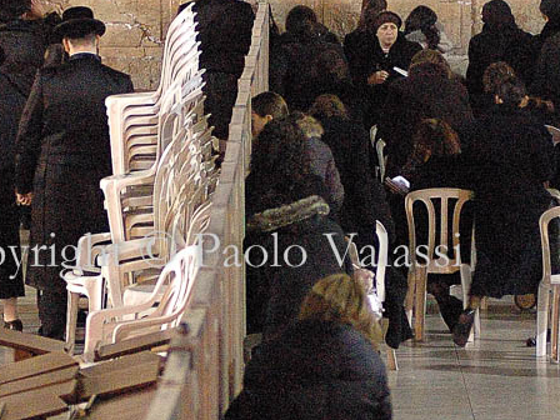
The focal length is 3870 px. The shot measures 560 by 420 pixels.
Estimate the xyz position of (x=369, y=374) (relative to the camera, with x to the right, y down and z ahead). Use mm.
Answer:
(237, 435, 10254)

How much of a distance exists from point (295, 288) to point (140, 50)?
1700 cm

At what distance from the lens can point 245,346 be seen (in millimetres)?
14949

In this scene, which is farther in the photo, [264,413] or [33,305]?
[33,305]

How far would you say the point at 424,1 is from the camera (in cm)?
3033

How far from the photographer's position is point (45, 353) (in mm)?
12801

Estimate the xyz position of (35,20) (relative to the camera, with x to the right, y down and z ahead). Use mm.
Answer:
(-1587, -1230, 25126)

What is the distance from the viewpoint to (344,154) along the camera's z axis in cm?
1784

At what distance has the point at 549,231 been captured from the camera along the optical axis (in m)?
21.2

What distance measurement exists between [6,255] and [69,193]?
3.80ft

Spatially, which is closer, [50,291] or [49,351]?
[49,351]

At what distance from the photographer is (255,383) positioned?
1014cm

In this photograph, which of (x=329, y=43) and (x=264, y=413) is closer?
(x=264, y=413)

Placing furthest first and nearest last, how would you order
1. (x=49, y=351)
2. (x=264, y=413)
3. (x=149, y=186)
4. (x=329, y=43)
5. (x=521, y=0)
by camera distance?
(x=521, y=0) → (x=329, y=43) → (x=149, y=186) → (x=49, y=351) → (x=264, y=413)

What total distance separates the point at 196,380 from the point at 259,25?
12.2m

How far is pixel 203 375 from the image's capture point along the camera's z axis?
8464 mm

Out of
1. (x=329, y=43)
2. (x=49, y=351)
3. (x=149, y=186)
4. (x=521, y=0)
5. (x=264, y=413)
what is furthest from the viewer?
(x=521, y=0)

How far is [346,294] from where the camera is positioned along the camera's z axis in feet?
34.2

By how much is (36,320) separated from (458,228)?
10.9 ft

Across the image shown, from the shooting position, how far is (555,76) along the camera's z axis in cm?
2680

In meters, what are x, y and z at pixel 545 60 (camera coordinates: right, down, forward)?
(1.85, -1.04, 27.00)

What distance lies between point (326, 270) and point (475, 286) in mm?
6985

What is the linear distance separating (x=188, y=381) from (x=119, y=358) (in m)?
3.81
